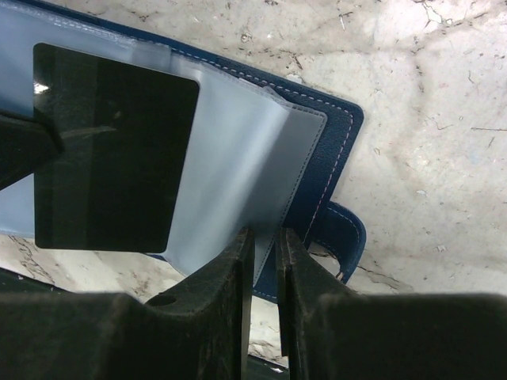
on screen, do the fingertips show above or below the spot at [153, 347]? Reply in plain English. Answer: The fingertips appear above the spot at [153, 347] in the 2D image.
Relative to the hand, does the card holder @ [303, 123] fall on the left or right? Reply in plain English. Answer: The card holder is positioned to the gripper's right.
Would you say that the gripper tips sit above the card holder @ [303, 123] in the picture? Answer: No.
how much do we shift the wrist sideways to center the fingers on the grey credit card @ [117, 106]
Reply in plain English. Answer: For the fingers to line up with the grey credit card, the hand should shift 5.4 cm to the left.
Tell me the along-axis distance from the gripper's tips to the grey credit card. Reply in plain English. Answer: Depth-wise, along the approach, the grey credit card lies in front of the fingers by 2.5 cm.
